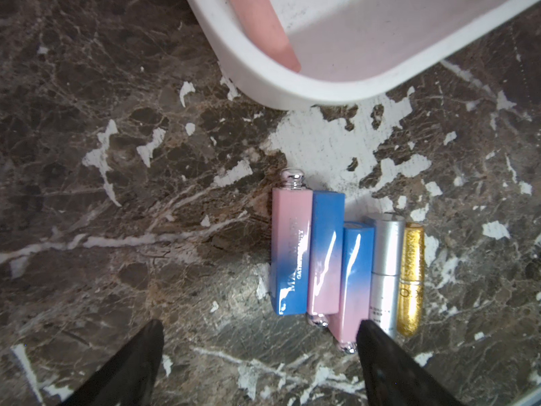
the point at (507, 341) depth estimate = 20.3 cm
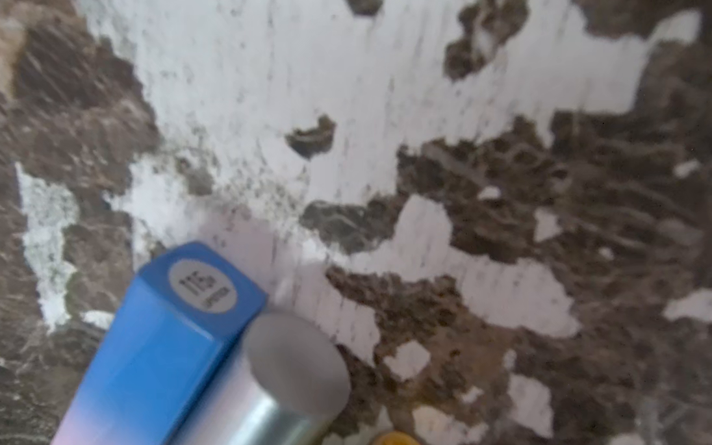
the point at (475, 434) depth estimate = 9.0 cm
